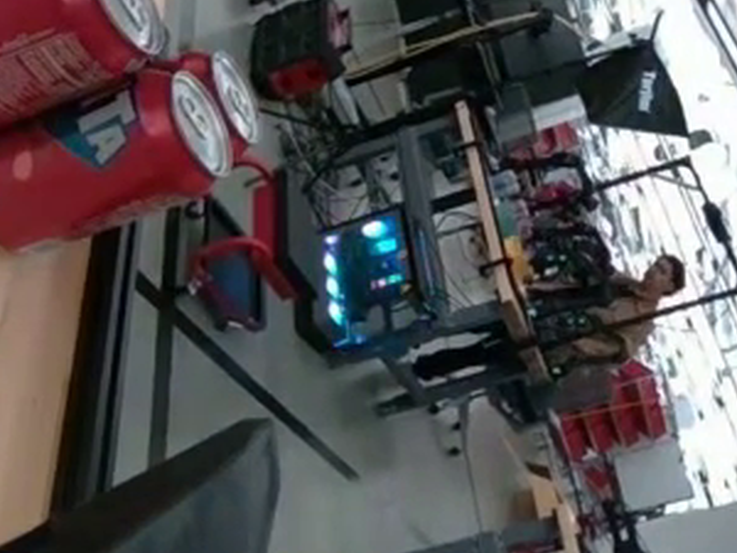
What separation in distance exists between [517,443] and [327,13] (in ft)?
8.754

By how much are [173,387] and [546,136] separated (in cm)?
215.8

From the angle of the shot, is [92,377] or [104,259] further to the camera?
[104,259]

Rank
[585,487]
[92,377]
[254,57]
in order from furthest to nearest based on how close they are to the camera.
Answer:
[254,57] > [585,487] > [92,377]

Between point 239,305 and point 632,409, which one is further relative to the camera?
point 632,409

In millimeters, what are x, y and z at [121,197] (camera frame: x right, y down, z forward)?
(-120, -38, 417)

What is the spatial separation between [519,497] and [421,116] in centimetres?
232.5

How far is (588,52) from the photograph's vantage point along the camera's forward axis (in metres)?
3.379

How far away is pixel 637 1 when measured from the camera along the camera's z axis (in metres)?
4.780

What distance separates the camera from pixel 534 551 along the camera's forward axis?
10.513 ft

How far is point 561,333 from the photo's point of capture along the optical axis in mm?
3121

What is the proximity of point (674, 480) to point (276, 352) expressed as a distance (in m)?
1.635

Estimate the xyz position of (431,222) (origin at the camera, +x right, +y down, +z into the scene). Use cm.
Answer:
(27.1, -22.3, 333.6)

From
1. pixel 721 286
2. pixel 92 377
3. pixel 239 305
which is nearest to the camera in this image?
pixel 92 377

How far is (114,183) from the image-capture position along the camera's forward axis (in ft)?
1.349

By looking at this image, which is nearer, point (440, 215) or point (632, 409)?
point (632, 409)

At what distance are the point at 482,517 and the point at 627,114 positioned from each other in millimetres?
2468

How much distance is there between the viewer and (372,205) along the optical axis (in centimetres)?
382.0

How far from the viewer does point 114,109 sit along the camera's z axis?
0.403m

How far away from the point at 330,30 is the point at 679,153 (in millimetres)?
2136

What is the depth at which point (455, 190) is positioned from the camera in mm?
3676

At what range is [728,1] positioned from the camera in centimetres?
462.9

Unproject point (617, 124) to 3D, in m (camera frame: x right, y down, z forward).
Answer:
(0.988, -0.602, 3.084)
